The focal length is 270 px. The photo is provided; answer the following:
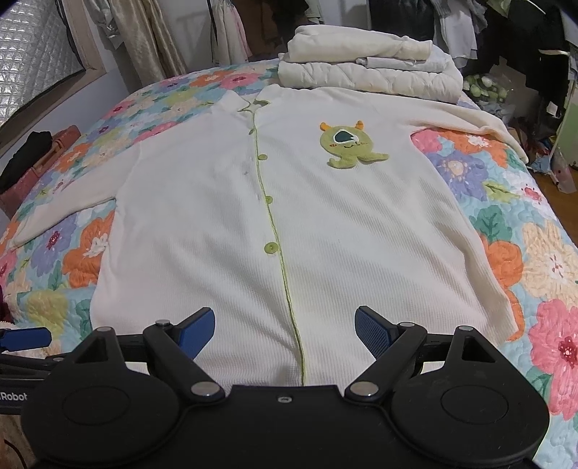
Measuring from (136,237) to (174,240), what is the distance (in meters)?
0.082

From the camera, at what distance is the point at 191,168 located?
0.462 metres

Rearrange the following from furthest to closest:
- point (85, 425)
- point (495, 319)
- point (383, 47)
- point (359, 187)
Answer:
point (383, 47) > point (359, 187) > point (495, 319) > point (85, 425)

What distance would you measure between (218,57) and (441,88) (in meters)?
1.171

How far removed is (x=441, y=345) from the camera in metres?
0.080

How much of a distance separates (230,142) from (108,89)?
4.802ft

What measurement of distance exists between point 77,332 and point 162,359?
14.01 inches

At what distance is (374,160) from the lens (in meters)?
0.394

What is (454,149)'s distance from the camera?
40.8 centimetres

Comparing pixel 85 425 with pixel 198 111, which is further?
pixel 198 111

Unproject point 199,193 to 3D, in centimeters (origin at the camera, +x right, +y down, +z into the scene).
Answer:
(-14.0, -9.5, 41.4)

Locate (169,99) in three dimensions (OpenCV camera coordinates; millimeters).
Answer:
(-409, -535, 772)

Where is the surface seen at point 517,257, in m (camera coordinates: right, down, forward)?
(0.310, 0.007, 0.261)

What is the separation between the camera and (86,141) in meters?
0.724

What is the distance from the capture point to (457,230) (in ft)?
0.871

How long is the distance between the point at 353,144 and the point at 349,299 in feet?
1.006

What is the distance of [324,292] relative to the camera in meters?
0.251

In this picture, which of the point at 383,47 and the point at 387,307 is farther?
the point at 383,47

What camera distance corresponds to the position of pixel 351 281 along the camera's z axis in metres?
0.254

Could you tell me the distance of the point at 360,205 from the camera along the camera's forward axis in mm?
321

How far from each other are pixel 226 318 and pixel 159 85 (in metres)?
1.172

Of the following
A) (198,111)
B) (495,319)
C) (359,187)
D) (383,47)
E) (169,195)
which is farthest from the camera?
(198,111)

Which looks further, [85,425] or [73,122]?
[73,122]
